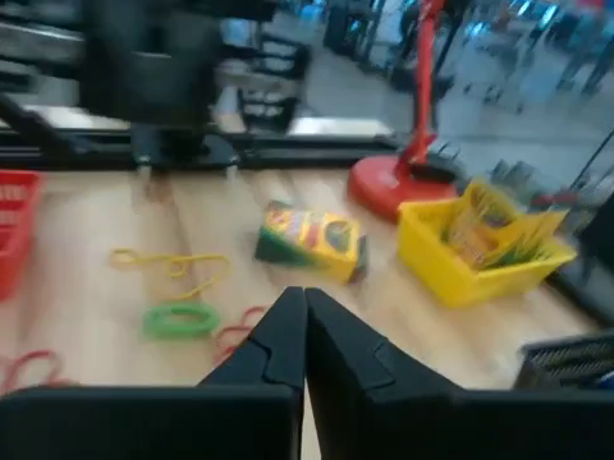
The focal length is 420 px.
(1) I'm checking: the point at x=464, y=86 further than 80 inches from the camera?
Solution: Yep.
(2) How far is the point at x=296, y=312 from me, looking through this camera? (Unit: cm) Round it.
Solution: The estimated depth of the point at x=296, y=312 from the camera is 9 centimetres.
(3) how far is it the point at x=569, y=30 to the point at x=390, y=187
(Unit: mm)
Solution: The point at x=569, y=30 and the point at x=390, y=187 sit about 5164 millimetres from each other.
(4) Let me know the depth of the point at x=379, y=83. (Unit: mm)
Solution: Seen from the camera, the point at x=379, y=83 lies at a depth of 4144 millimetres.
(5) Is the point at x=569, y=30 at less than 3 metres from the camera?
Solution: Nope.
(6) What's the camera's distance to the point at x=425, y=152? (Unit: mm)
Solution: The point at x=425, y=152 appears at a camera distance of 553 millimetres.
